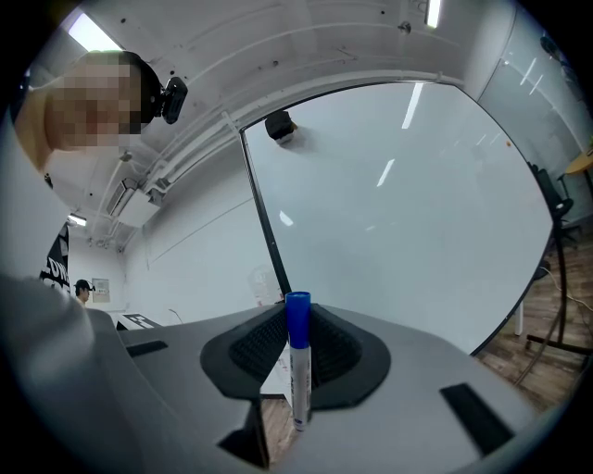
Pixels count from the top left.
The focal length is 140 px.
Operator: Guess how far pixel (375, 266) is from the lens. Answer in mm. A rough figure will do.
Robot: about 234 mm
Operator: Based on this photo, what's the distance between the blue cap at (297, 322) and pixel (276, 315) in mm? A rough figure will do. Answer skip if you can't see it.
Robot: about 21 mm
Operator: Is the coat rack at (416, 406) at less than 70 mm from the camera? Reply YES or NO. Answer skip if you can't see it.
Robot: skip
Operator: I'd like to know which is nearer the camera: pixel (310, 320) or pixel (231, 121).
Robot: pixel (310, 320)
